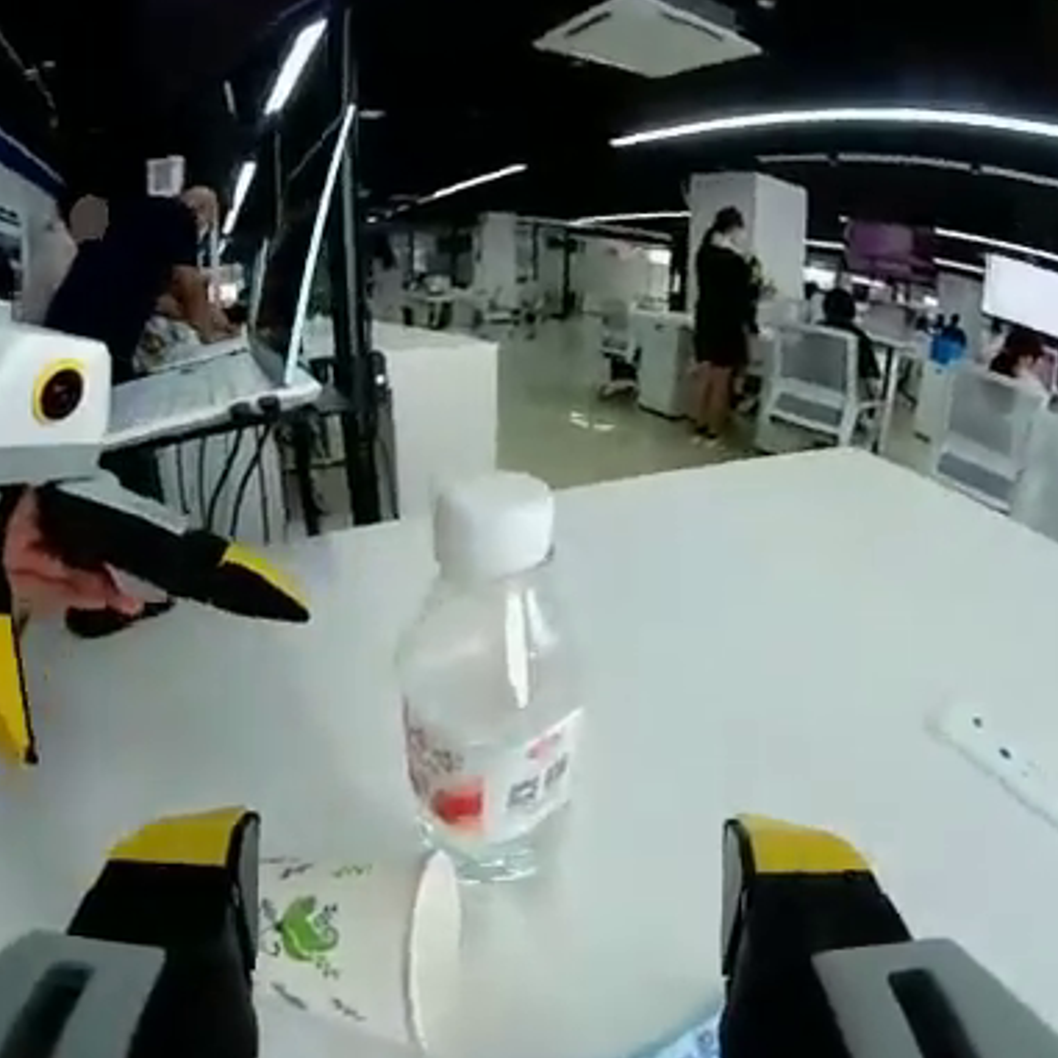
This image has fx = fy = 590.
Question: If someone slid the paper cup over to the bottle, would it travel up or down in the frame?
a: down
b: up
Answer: b

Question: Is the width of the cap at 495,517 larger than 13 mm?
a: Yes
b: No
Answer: a

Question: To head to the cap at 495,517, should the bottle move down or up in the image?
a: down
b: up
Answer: b

